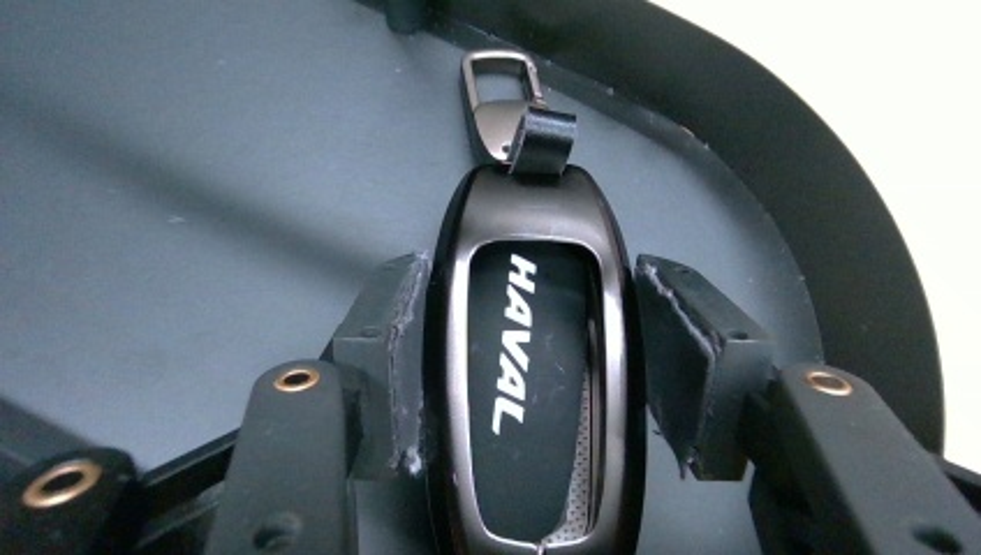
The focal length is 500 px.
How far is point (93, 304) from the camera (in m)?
0.112
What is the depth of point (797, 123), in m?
0.128
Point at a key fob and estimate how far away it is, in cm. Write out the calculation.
Pixel: (533, 375)
Edges: (424, 360), (632, 360)
Size in pixels = 632 - 424 = 208 px
True size ≈ 3.6 cm
Distance from the camera = focal length × true size / size in pixels = 500 × 3.6 / 208 = 8.7 cm
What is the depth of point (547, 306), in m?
0.091
